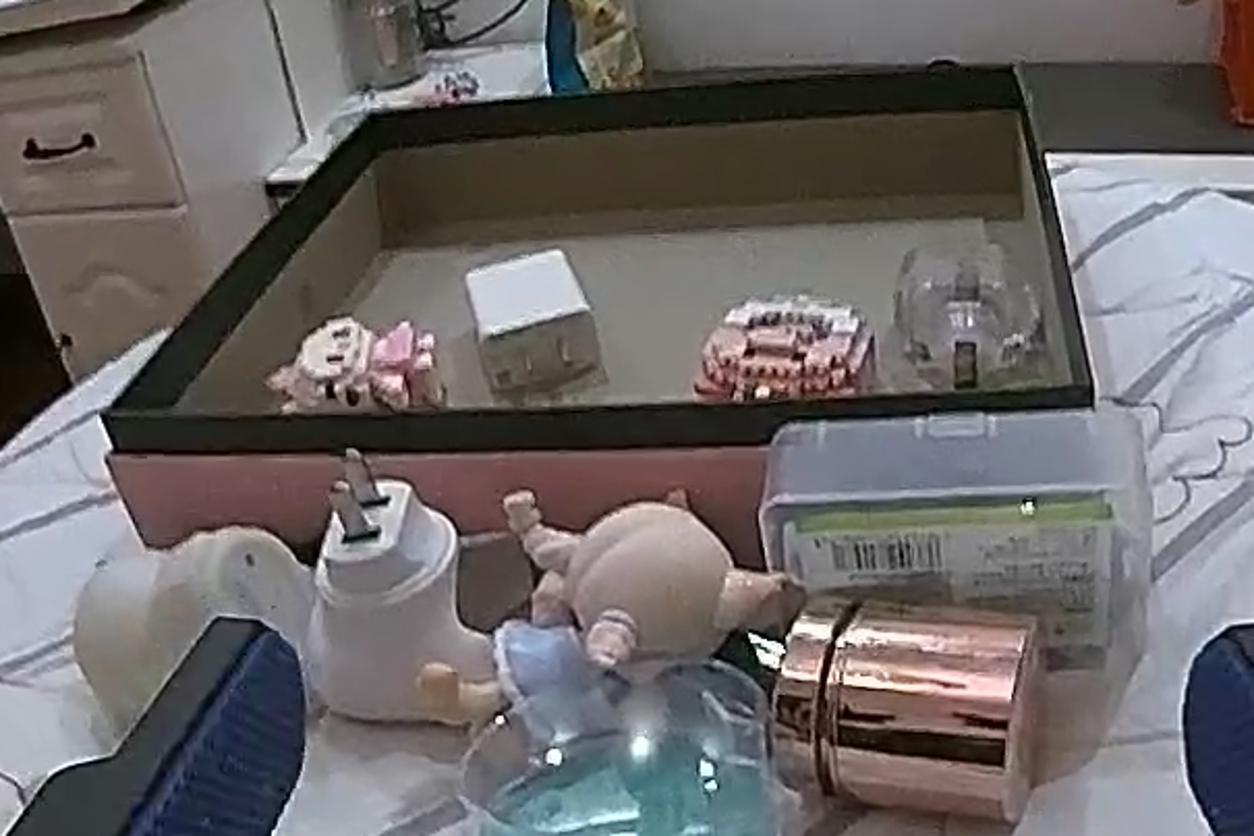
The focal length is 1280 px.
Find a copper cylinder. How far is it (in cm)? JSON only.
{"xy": [913, 712], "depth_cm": 25.0}
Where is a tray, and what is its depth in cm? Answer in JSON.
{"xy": [556, 428], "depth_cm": 32.1}
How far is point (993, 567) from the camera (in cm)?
28.1
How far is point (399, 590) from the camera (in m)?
0.292
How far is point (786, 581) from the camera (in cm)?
29.0
